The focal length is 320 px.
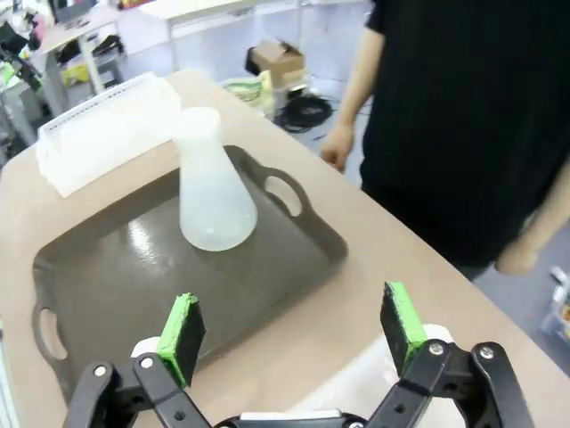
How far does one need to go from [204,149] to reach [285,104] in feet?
6.645

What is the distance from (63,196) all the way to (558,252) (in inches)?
83.14

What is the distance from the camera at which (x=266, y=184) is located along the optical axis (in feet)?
1.569

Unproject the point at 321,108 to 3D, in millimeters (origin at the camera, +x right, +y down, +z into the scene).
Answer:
(243, -782, 2150)

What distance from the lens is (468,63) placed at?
328 millimetres

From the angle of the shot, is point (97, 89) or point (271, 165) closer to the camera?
point (271, 165)

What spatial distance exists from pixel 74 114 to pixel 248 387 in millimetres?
643

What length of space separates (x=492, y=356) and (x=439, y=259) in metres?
0.350

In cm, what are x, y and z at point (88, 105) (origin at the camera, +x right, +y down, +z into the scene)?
(-43.2, -25.3, 58.5)

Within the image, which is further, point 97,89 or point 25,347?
point 97,89

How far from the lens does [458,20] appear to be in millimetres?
311

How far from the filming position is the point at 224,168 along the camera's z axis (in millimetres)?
348

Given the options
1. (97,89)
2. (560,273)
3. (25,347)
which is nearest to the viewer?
(25,347)

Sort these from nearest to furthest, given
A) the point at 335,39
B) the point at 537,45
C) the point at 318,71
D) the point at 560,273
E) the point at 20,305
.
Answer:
1. the point at 537,45
2. the point at 20,305
3. the point at 560,273
4. the point at 318,71
5. the point at 335,39

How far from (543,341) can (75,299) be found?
1.685 metres

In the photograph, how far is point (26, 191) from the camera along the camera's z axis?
52.4 cm

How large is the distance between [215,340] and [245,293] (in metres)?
0.066

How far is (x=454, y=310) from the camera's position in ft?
1.150

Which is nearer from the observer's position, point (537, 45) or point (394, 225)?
point (537, 45)

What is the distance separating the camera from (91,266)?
406 millimetres

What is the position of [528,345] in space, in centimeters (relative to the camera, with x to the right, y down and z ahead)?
(30.9, 15.8, 30.7)

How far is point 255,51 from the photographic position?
6.582ft

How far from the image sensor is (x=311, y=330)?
0.349 metres
